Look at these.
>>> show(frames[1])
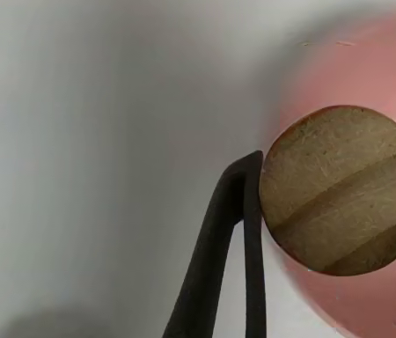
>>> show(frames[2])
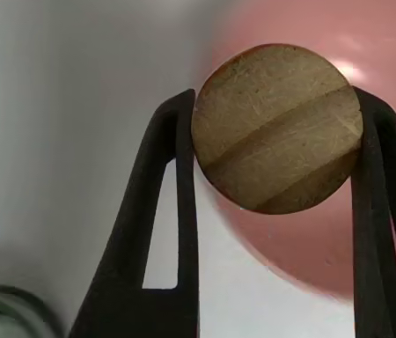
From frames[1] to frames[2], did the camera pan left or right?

right

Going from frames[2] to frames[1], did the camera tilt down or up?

up

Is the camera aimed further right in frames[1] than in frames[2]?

no

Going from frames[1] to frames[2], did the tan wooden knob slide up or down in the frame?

up

